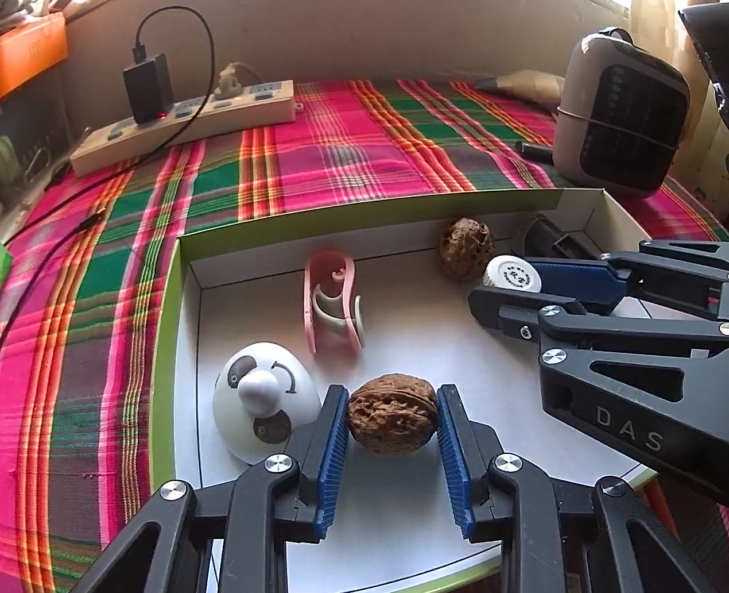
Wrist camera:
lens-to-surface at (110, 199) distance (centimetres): 23.4
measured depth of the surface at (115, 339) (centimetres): 14.8
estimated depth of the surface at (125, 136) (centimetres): 26.9
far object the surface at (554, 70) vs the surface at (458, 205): surface at (554, 70)
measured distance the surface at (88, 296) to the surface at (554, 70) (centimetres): 65.4
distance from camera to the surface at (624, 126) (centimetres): 19.1
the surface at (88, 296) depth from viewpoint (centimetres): 16.5
